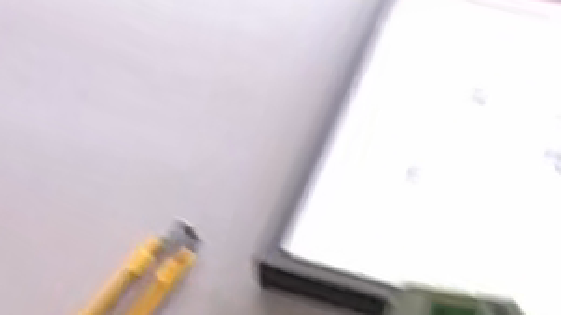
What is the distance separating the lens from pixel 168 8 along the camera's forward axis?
3.356 ft

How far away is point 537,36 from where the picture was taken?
918 mm

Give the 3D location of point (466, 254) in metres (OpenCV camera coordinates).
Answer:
(0.126, 0.065, 0.773)

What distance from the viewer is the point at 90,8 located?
101.9 centimetres

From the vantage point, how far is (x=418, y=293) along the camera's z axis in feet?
2.134

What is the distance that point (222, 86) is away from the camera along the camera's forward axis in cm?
96.8

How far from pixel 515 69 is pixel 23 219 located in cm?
39.4

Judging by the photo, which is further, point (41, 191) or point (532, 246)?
point (41, 191)

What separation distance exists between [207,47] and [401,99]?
20.2 centimetres

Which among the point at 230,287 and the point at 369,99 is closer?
the point at 230,287

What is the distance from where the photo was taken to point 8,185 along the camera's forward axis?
0.898 meters

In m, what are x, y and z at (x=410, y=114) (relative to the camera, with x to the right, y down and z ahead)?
(0.097, -0.032, 0.861)

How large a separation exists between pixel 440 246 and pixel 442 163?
7.7 cm

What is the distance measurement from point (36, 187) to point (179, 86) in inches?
5.95

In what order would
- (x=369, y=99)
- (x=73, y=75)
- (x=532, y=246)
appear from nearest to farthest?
(x=532, y=246) < (x=369, y=99) < (x=73, y=75)

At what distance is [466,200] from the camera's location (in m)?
0.807

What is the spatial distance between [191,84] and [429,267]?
301 mm

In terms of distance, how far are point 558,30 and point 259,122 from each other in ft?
0.818

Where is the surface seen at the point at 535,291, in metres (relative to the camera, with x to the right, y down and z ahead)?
(0.168, 0.088, 0.751)

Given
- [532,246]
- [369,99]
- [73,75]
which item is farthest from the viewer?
[73,75]

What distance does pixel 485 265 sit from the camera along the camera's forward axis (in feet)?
2.515

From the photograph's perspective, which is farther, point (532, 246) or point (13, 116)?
point (13, 116)

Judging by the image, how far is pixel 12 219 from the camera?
0.875 meters
